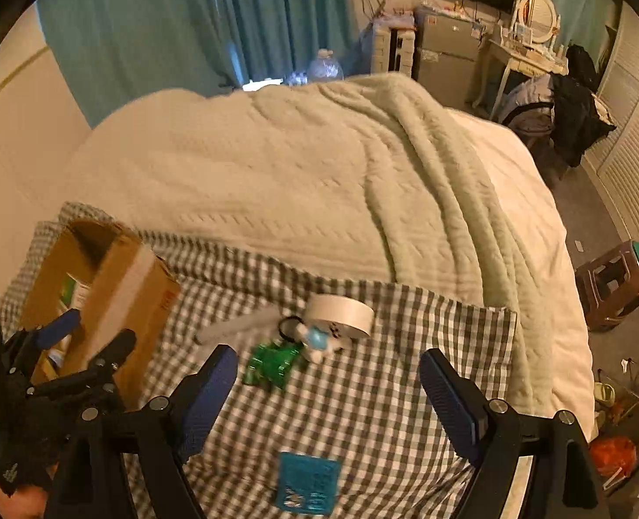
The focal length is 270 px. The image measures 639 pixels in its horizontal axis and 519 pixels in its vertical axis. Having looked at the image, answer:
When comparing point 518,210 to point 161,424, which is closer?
point 161,424

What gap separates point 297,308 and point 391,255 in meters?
0.14

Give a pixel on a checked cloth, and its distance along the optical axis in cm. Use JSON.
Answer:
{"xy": [374, 398], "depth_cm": 25.4}

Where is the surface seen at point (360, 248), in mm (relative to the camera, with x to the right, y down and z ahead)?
(56, -15, 366)

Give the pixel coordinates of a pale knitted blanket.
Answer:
[308, 167]

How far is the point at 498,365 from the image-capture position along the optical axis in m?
0.25

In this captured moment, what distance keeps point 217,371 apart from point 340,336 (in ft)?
0.68

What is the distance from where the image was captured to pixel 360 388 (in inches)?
10.34

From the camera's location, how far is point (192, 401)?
0.07 metres

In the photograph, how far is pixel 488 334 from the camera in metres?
0.27

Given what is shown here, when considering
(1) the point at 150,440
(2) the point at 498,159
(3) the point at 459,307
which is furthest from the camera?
(2) the point at 498,159

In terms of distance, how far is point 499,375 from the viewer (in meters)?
0.24

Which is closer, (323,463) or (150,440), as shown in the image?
(150,440)

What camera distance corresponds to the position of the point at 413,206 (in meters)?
0.38

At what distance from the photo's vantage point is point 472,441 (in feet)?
0.19

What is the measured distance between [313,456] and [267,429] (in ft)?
0.20

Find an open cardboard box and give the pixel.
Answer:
[125,289]

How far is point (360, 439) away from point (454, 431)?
0.20m

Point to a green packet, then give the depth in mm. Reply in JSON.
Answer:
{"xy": [273, 362], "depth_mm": 275}

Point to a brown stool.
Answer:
(623, 285)

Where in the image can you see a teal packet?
(308, 483)

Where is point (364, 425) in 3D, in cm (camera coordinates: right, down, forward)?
(4.7, 17.4, 23.9)

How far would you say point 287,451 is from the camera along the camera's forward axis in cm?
23.5
